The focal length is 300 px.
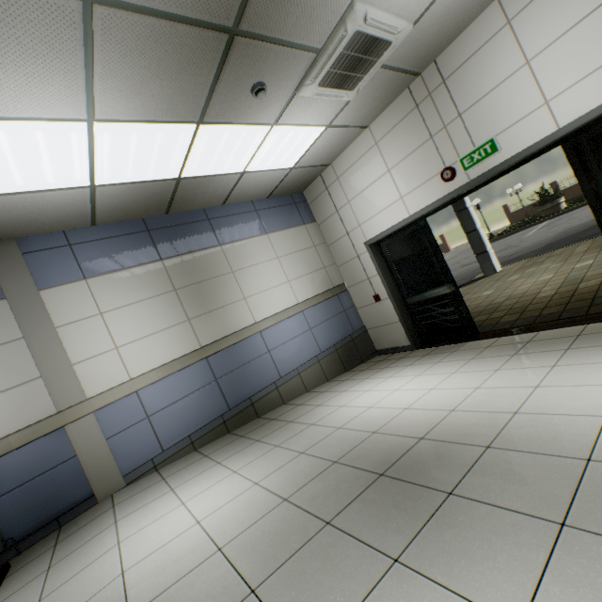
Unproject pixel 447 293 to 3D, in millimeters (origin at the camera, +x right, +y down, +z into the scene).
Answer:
(2458, -134, 5059)

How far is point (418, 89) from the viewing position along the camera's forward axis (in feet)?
14.0

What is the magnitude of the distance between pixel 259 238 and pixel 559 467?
503cm

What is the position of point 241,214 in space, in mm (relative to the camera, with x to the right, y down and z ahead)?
(-1105, -1592, 5566)

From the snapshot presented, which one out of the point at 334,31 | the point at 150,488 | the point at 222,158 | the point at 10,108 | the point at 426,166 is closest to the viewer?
the point at 10,108

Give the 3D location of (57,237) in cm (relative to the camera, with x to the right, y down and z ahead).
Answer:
(-318, -83, 394)

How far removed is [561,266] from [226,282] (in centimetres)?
737

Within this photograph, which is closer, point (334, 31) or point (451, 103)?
point (334, 31)

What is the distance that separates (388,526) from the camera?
157 cm

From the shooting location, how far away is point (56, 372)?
356cm

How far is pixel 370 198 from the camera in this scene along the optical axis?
17.7 feet

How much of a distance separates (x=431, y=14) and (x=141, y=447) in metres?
5.98

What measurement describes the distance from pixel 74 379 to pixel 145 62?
11.3 ft

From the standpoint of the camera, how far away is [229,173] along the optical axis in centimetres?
446

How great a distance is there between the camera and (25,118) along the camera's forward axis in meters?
2.33

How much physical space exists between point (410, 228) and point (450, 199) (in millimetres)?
850

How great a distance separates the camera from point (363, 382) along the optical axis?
467cm

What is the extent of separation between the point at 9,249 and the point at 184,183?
2.21 m

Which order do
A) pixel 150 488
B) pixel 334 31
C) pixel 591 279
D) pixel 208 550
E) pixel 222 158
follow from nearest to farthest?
pixel 208 550 → pixel 334 31 → pixel 150 488 → pixel 222 158 → pixel 591 279

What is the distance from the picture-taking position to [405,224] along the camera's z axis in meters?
5.11

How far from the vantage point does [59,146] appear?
8.83 feet

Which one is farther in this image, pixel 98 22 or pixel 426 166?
pixel 426 166
